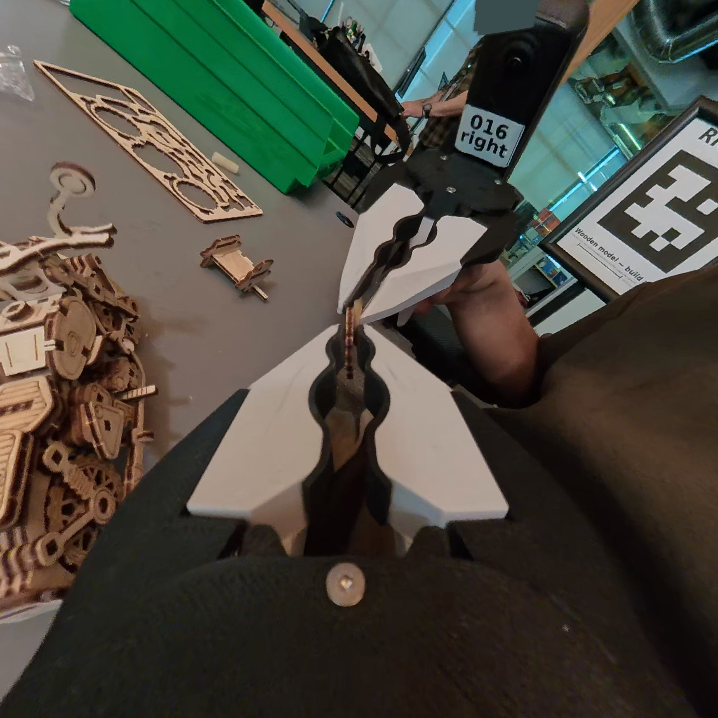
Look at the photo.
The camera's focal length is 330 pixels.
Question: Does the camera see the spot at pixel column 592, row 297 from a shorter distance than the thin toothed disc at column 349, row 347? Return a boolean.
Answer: false

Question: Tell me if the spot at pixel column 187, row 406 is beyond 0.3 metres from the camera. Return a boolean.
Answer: false

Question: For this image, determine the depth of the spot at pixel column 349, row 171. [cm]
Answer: 258 centimetres

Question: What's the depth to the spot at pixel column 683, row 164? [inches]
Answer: 23 inches

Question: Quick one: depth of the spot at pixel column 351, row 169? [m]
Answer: 2.57 metres

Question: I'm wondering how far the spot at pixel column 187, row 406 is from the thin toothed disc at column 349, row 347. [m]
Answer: 0.09 metres

